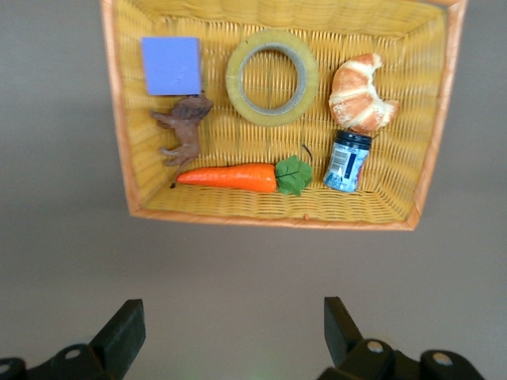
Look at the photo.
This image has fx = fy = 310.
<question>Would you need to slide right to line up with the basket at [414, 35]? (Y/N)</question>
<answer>Y</answer>
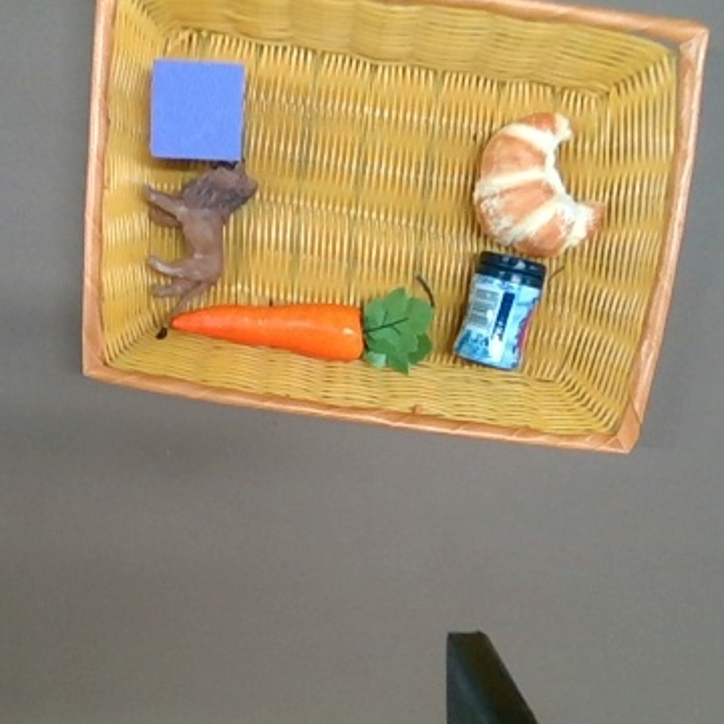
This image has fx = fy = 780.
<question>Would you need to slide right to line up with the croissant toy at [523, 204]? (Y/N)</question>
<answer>Y</answer>
